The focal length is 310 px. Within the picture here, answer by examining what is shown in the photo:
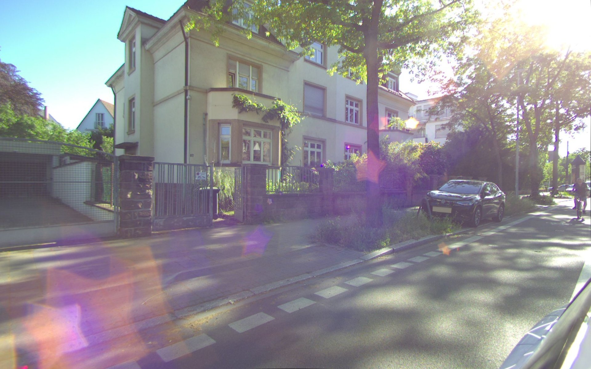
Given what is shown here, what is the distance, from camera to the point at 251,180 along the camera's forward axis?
9260 mm

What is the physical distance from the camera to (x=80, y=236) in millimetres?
6451

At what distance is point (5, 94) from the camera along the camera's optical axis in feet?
113

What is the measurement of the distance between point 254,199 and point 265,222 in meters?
0.76

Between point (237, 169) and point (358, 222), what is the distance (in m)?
4.20

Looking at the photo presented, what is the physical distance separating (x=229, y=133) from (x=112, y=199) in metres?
6.13

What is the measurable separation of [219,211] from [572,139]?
160ft

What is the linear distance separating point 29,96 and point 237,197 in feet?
139

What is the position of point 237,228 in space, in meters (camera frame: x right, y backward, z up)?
(-1.46, -8.21, -1.23)

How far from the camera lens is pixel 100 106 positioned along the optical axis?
174 ft

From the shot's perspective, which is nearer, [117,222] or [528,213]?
[117,222]

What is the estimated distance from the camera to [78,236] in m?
6.42

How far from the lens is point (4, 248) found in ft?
18.4

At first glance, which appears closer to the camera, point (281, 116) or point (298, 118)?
point (281, 116)

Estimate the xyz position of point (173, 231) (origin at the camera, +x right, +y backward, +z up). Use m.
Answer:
(-2.96, -7.68, -1.22)

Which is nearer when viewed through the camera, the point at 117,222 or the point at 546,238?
the point at 117,222

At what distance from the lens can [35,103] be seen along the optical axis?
38386mm

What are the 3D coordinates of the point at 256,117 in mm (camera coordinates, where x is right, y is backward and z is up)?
(-1619, -13975, 2775)

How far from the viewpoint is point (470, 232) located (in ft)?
31.4

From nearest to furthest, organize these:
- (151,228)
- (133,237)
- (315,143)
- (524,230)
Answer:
(133,237), (151,228), (524,230), (315,143)

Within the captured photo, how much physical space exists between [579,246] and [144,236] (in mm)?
10244

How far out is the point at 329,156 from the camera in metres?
19.5

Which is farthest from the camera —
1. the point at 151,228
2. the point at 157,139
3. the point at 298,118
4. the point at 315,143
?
the point at 315,143
